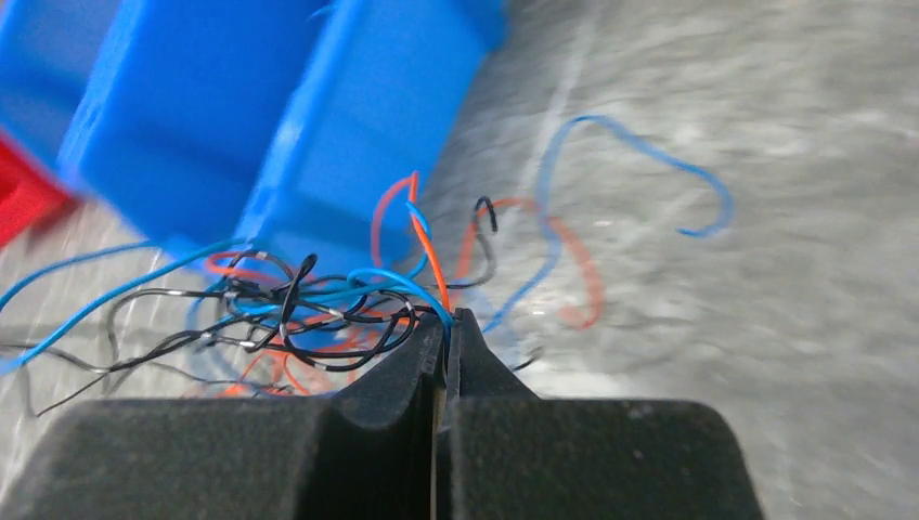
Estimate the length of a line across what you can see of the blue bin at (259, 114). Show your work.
Actual span ≈ 20.5 cm
Opposite edges: (66, 135), (447, 135)
Span in the image = 447 - 66 = 381 px
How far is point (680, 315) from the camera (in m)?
0.218
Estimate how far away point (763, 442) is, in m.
0.197
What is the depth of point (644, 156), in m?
0.236
